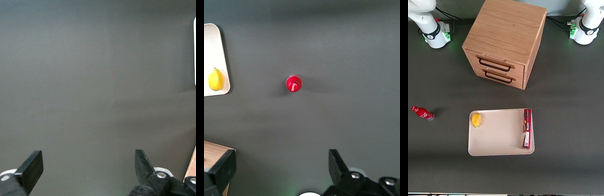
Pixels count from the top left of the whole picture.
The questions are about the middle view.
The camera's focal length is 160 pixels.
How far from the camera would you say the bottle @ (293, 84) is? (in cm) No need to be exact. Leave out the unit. 49
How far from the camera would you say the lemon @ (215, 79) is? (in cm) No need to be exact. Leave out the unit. 59
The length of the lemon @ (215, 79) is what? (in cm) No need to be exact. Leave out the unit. 9
